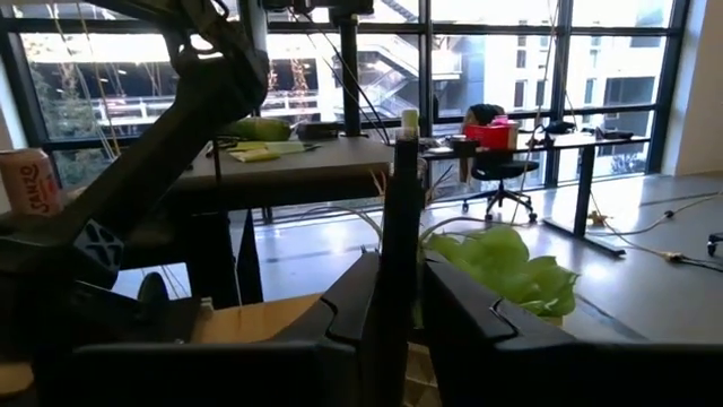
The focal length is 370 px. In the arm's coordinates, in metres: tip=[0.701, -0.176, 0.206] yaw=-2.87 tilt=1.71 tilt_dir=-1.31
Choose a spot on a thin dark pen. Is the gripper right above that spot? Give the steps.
Thin dark pen: at (398, 226)
Spot straight below the gripper: (404, 267)
Gap right in the image ≈ -0.002 m
Gap up in the image ≈ -0.005 m, after correcting for the viewing angle (in raw pixels, the point is above the landing spot)
Image right, in the arm's axes = (cos(yaw), sin(yaw)) = (cos(-2.87), sin(-2.87)) = (-0.963, -0.268)
Image up, in the arm's axes = (-sin(yaw), cos(yaw)) = (0.268, -0.963)
Move = gap right · image right + gap up · image up = -0.002 · (-0.963, -0.268) + (-0.005) · (0.268, -0.963) = (0.001, 0.005) m
New position = tip + move = (0.701, -0.176) + (0.001, 0.005) = (0.702, -0.171) m
Length of the move = √(0.001² + 0.005²) = 0.005 m
Lined up (within 0.02 m)? 0.005 < 0.02, so yes
